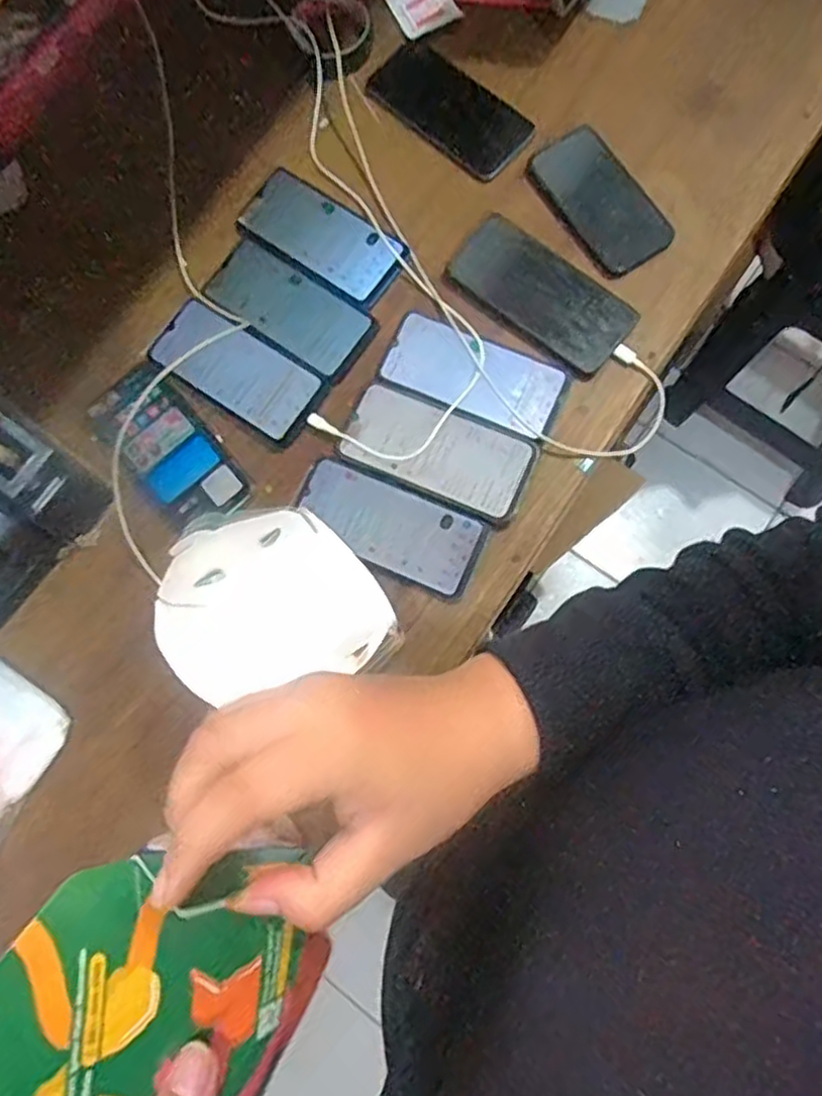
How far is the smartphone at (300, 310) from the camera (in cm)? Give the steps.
Edges: (225, 261), (358, 355)
Real size across the view ≈ 15.0 cm
Size in the image = sqrt((358 - 225)^2 + (355 - 261)^2) = 163 px
Focal length ≈ 720 px
Distance from the camera = focal length * real size / size in the image = 720 * 15.0 / 163 = 66.3 cm
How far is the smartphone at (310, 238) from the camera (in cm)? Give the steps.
Edges: (257, 191), (392, 280)
Real size across the view ≈ 15.2 cm
Size in the image = sqrt((392 - 257)^2 + (280 - 191)^2) = 162 px
Distance from the camera = focal length * real size / size in the image = 720 * 15.2 / 162 = 67.6 cm
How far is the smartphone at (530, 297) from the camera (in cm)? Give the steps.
Edges: (463, 241), (615, 349)
Real size across the view ≈ 16.9 cm
Size in the image = sqrt((615 - 463)^2 + (349 - 241)^2) = 186 px
Distance from the camera = focal length * real size / size in the image = 720 * 16.9 / 186 = 65.4 cm
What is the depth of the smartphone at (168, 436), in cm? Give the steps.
Edges: (120, 378), (227, 513)
Real size across the view ≈ 15.5 cm
Size in the image = sqrt((227 - 120)^2 + (513 - 378)^2) = 172 px
Distance from the camera = focal length * real size / size in the image = 720 * 15.5 / 172 = 64.9 cm
